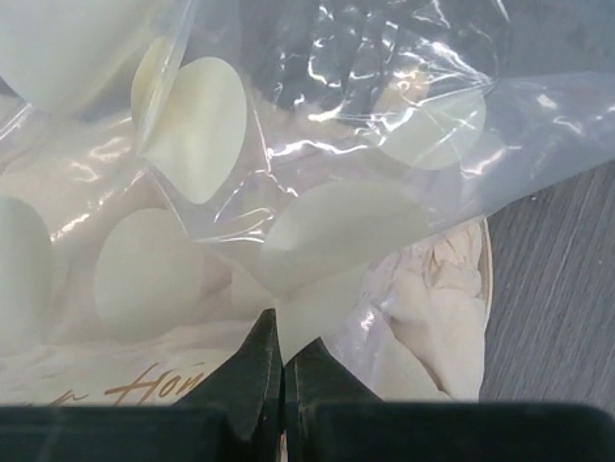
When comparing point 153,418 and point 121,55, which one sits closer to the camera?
point 153,418

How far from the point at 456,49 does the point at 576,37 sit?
68 mm

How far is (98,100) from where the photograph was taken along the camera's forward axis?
0.18 meters

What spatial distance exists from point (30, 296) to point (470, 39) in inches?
8.22

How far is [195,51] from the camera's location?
19.4 cm

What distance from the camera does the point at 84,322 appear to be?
0.17 meters

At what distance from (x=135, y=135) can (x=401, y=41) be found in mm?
122

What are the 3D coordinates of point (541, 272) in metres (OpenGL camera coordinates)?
(0.114, -0.021, -0.252)

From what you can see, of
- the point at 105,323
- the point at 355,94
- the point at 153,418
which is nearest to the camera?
the point at 153,418

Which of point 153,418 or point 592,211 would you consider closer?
point 153,418

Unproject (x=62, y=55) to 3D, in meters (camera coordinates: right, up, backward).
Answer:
(-0.084, 0.060, -0.176)

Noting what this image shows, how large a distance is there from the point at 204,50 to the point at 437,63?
10.2cm

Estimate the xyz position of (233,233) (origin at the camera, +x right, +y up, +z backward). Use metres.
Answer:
(-0.025, -0.001, -0.174)

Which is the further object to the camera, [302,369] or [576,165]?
[576,165]

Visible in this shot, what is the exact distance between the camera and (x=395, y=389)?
6.69 inches

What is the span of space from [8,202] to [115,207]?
1.29 inches

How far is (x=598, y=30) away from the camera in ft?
0.85

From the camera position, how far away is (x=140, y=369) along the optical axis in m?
0.16

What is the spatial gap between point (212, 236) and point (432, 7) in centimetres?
14.5

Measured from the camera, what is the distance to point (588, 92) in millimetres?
255

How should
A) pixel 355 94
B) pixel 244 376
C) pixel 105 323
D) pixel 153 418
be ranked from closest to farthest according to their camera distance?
pixel 153 418 → pixel 244 376 → pixel 105 323 → pixel 355 94

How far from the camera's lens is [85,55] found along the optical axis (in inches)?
6.98

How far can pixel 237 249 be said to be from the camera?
172mm
